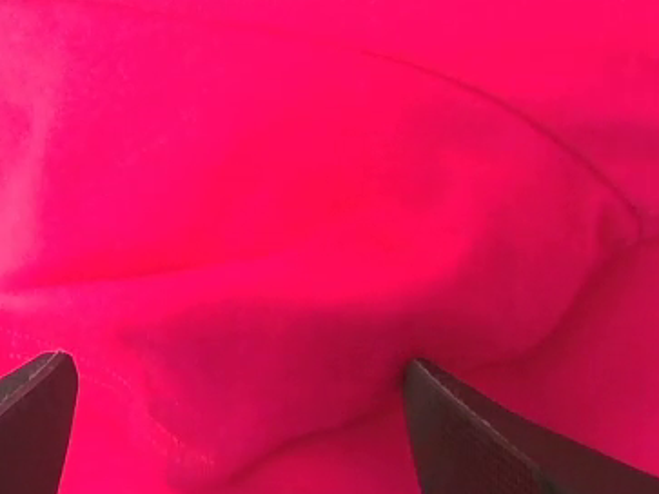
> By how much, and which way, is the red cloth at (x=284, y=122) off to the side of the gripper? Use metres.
0.011 m to the right, approximately.
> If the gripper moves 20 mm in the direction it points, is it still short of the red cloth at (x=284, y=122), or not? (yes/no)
yes
